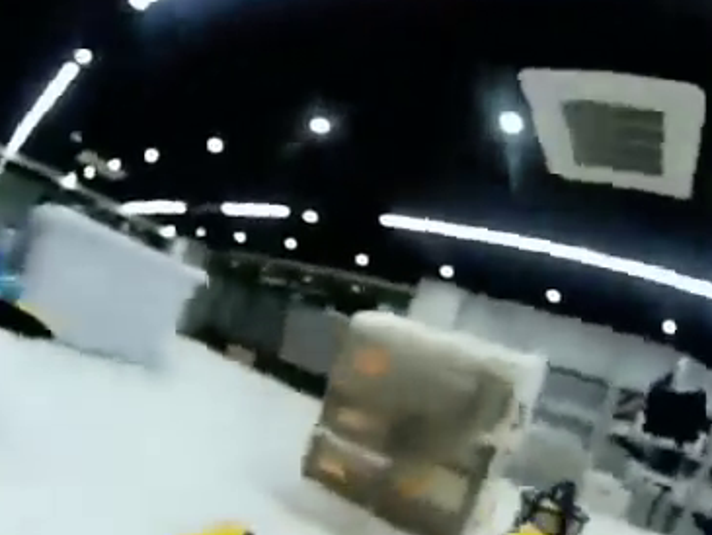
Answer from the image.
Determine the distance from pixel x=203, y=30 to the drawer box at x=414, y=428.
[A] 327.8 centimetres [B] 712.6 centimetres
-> [A]
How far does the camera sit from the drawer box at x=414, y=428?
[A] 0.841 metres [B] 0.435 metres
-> [B]
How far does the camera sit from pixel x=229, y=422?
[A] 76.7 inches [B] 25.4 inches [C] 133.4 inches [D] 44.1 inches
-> [B]
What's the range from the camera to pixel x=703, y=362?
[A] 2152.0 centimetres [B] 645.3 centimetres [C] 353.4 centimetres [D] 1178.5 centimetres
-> [C]
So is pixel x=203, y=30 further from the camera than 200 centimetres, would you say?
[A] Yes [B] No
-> [A]
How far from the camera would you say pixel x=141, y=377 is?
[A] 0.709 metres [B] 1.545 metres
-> [A]
